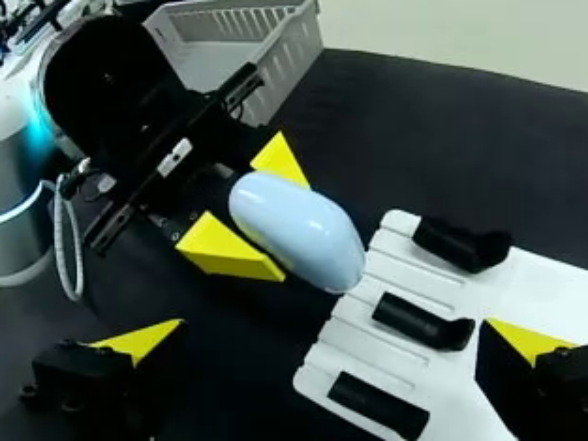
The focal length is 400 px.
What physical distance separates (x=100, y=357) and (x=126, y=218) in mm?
131

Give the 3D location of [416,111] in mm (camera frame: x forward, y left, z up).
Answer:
(352, -114, 103)

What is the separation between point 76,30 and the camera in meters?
0.158

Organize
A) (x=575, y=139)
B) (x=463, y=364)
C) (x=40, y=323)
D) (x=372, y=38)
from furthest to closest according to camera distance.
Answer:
(x=372, y=38), (x=40, y=323), (x=575, y=139), (x=463, y=364)

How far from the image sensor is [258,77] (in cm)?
21.5

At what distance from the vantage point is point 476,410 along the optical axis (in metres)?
0.211

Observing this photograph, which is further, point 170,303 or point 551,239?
point 170,303

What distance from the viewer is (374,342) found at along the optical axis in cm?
26.0

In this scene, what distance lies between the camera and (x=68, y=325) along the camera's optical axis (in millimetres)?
389

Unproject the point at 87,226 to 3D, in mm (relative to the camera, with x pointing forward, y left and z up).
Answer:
(459, 264, -12)

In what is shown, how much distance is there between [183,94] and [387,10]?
6.348ft

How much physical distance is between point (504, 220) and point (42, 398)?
0.294 metres

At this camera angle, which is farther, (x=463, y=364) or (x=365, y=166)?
(x=365, y=166)

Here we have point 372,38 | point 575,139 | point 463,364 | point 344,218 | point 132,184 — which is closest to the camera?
point 344,218

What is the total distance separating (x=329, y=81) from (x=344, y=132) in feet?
0.277

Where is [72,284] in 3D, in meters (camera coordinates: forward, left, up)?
(0.418, 0.266, -0.080)

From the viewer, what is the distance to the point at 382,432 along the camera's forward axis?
0.750ft

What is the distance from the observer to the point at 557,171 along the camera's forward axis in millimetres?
266

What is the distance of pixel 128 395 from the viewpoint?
7.0 cm

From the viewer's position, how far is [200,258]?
0.508 feet

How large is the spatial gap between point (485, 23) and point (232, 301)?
1.739 meters

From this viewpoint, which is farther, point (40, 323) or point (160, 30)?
point (160, 30)

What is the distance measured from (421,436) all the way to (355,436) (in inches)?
1.71
